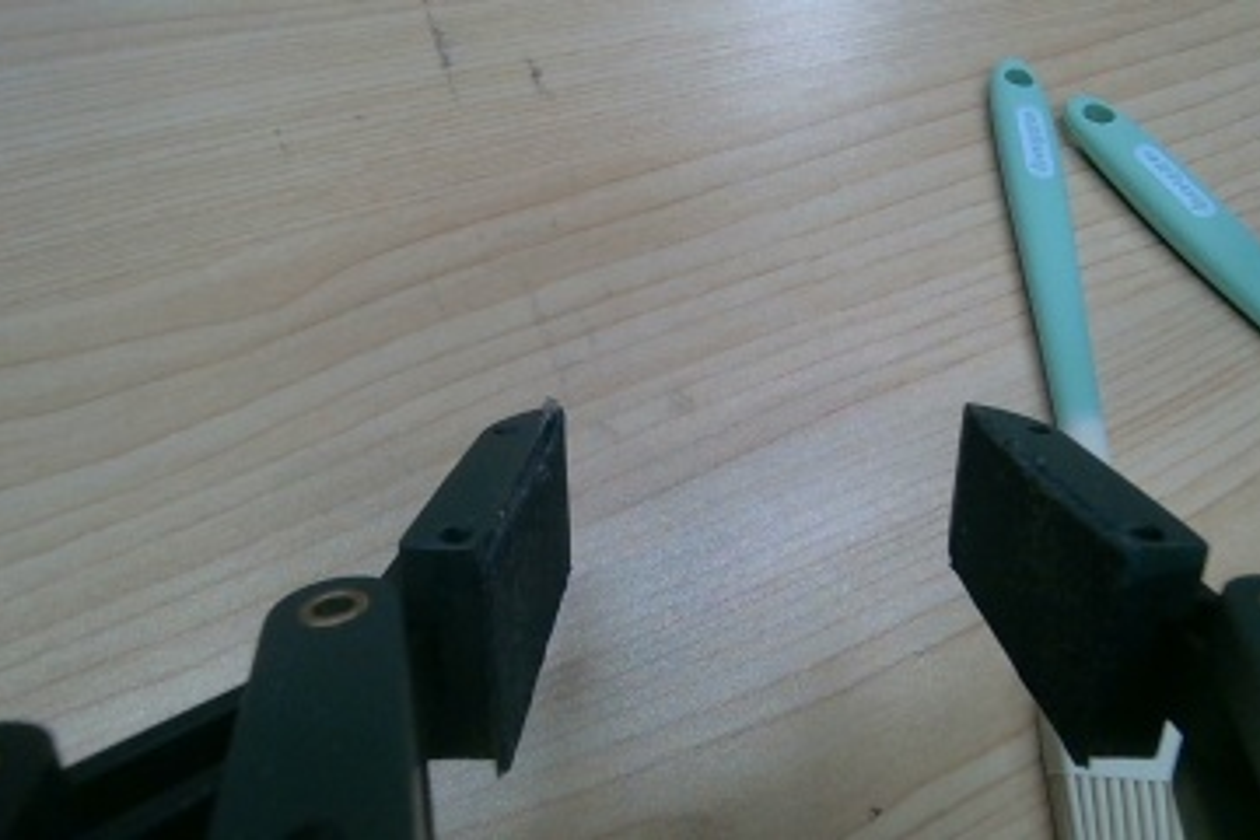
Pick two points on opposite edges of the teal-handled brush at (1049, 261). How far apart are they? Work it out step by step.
Physical span ~ 1.3 cm
Endpoints: (1019, 268), (1077, 256)
Span in the image = sqrt((1077 - 1019)**2 + (268 - 256)**2) = 59 px
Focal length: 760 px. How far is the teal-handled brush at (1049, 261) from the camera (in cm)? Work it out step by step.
Depth = focal length * physical span / span in the image = 760 * 1.3 / 59 = 16.7 cm
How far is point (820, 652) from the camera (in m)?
0.133
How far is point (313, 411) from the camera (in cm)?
14.7
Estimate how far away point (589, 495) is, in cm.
14.3
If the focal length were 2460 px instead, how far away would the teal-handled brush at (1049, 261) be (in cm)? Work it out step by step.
Depth = focal length * physical span / span in the image = 2460 * 1.3 / 59 = 54.2 cm
